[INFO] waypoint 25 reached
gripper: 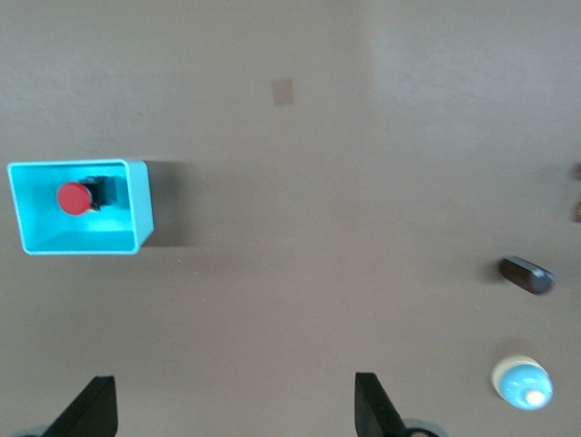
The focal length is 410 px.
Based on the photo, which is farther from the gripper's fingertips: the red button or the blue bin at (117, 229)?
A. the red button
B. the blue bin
B. the blue bin
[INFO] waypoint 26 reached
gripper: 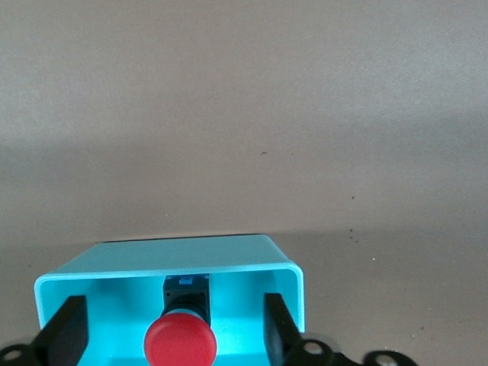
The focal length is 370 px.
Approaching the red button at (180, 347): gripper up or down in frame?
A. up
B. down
B. down
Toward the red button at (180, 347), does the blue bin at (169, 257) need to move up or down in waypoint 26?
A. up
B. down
B. down
